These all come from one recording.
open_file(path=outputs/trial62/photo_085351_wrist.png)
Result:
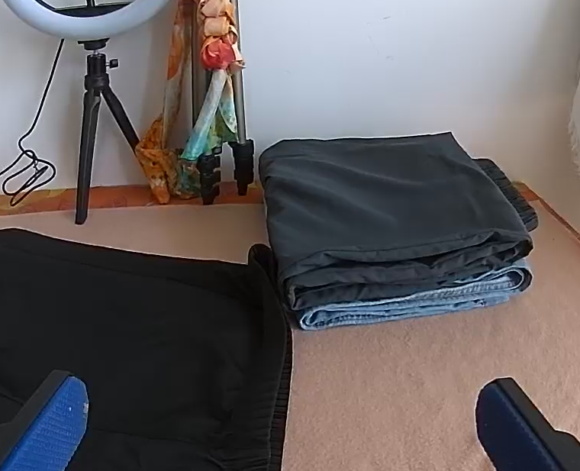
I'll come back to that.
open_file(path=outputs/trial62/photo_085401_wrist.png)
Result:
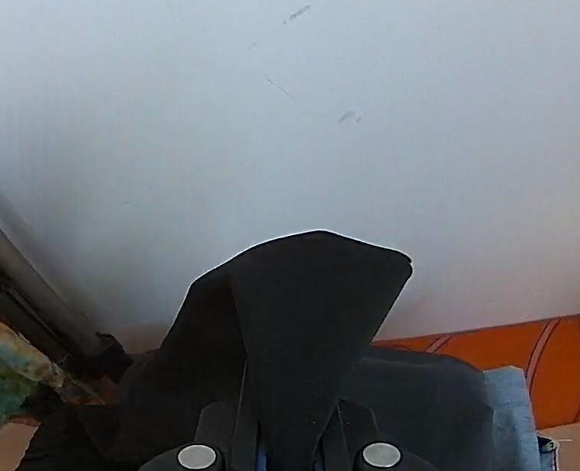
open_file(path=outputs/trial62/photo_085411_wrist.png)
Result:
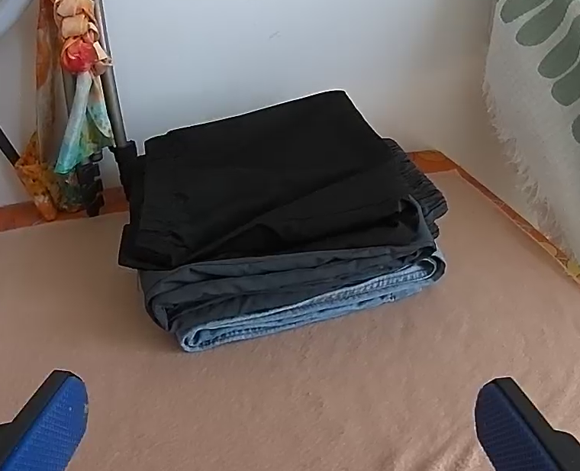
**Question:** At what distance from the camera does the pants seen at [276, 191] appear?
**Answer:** Roughly 0.399 m

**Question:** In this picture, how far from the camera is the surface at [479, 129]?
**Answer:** Roughly 0.702 m

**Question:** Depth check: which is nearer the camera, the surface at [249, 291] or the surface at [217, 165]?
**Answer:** The surface at [249, 291]

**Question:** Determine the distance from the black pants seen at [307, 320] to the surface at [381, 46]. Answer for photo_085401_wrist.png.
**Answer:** Roughly 0.135 m

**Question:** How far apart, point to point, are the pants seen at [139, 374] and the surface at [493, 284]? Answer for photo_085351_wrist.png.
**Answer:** Roughly 0.323 m

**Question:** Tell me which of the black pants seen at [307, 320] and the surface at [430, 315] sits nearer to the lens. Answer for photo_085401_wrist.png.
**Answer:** The black pants seen at [307, 320]

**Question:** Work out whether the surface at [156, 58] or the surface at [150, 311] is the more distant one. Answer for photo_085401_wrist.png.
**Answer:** The surface at [150, 311]

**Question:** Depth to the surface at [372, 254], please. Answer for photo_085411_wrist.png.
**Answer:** Roughly 0.351 m

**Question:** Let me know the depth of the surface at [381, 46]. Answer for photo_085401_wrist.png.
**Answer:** Roughly 0.183 m

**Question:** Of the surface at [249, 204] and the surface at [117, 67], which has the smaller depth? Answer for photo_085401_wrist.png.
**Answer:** The surface at [117, 67]

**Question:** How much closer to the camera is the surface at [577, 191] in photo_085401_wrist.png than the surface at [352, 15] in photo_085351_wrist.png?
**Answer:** 0.350 m

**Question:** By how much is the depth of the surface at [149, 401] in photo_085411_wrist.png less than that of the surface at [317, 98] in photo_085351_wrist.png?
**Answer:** 0.311 m

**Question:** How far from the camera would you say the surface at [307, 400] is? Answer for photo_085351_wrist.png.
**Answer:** Roughly 0.329 m

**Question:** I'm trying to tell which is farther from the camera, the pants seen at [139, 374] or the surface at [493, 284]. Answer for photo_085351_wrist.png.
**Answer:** The surface at [493, 284]

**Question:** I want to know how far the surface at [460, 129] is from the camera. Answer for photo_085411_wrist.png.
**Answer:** Roughly 0.695 m

